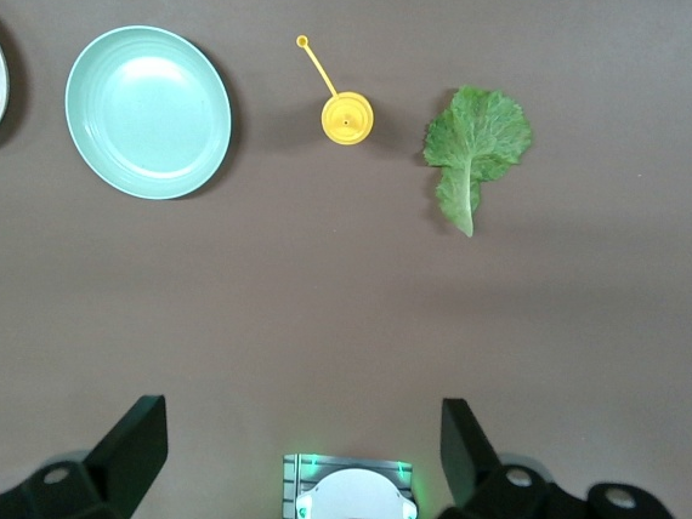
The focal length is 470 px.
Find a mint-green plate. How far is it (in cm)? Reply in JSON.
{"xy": [148, 109], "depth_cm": 57.3}
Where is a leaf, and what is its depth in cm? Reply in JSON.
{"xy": [477, 138], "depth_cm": 55.1}
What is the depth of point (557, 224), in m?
0.591
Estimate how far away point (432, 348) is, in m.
0.652
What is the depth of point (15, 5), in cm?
54.8
